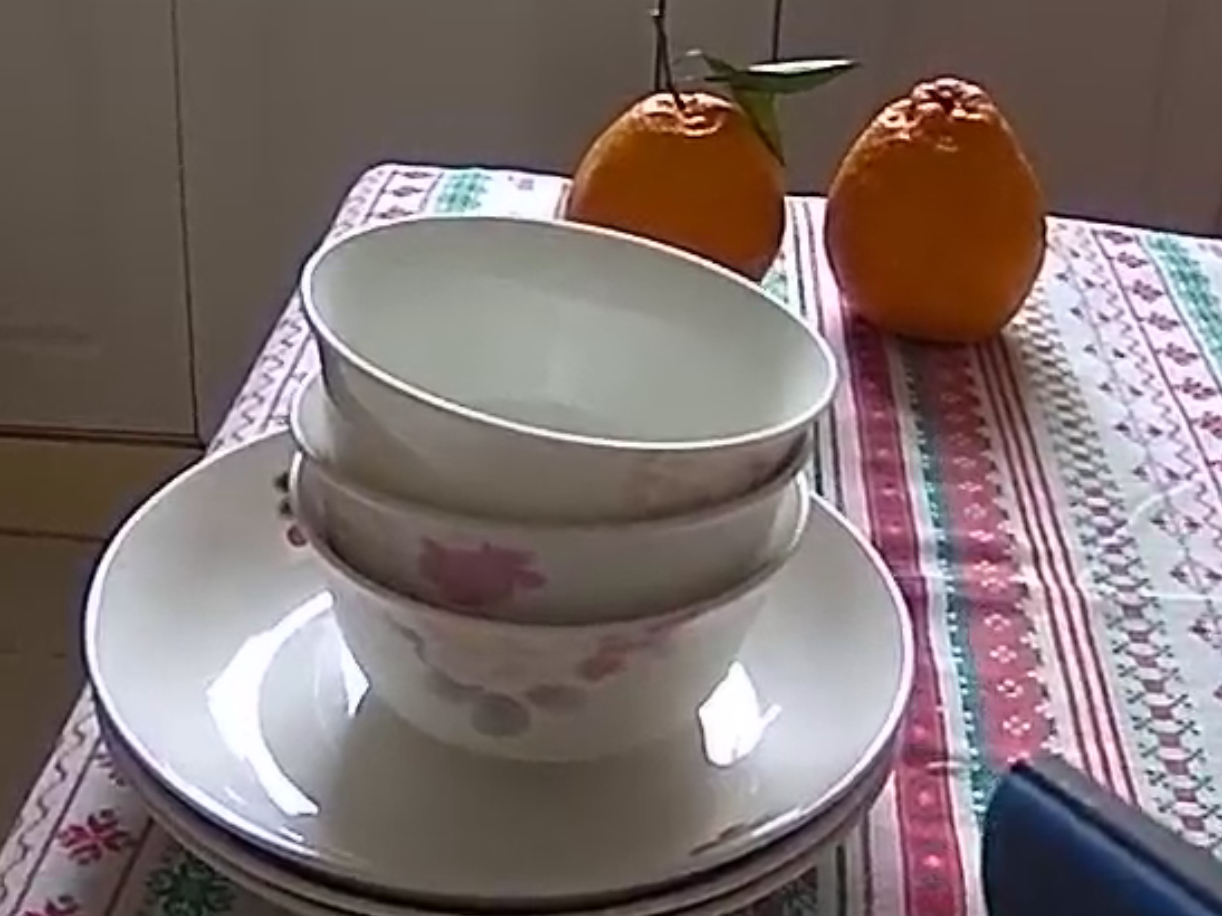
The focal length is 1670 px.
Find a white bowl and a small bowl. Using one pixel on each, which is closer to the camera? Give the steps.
White bowl: at (506, 363), depth: about 36.1 cm
Small bowl: at (481, 687), depth: about 32.1 cm
Compare the depths: 32.1 < 36.1
Closer: small bowl
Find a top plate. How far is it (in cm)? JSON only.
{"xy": [233, 695], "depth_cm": 36.0}
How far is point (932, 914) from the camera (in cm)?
33.8
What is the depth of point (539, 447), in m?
0.29
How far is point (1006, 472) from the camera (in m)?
0.51
